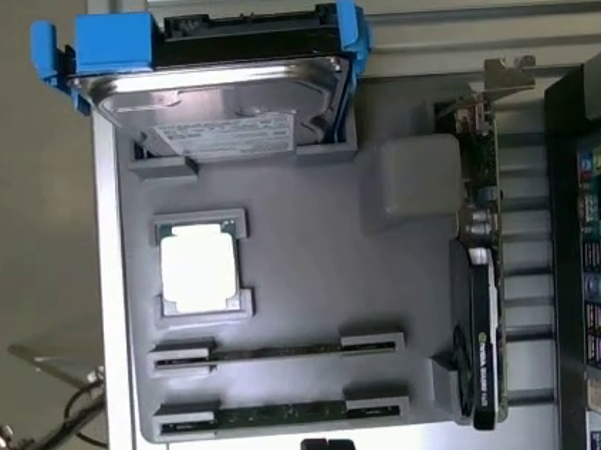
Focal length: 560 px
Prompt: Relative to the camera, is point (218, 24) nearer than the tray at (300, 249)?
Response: yes

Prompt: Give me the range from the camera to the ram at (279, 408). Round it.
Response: The depth is 33 cm.

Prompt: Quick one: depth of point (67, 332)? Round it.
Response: 116 cm from the camera.

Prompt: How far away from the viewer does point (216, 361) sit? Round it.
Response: Maybe 32 cm.

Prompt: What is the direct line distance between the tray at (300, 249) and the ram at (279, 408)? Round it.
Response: I get 10 cm.

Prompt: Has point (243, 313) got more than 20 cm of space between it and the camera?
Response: yes

